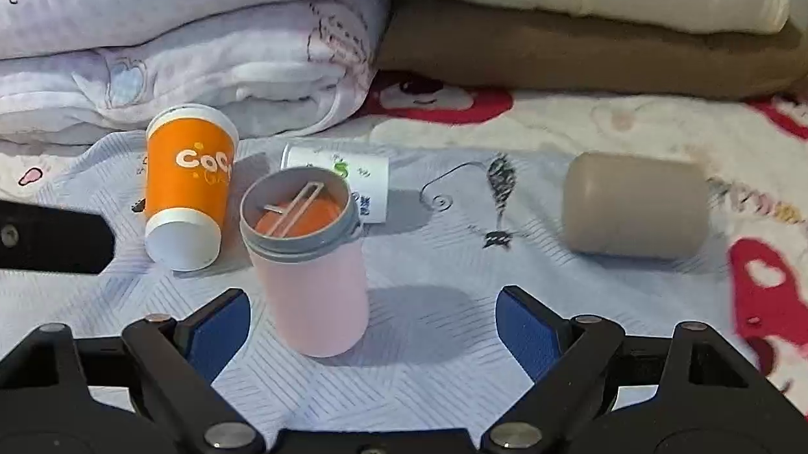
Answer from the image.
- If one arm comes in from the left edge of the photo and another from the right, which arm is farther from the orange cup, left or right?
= right
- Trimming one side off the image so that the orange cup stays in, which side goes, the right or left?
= right
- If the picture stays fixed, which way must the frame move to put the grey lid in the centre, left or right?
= left
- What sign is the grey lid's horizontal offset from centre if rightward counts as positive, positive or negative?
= negative
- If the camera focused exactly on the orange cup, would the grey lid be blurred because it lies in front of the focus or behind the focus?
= in front of the focus
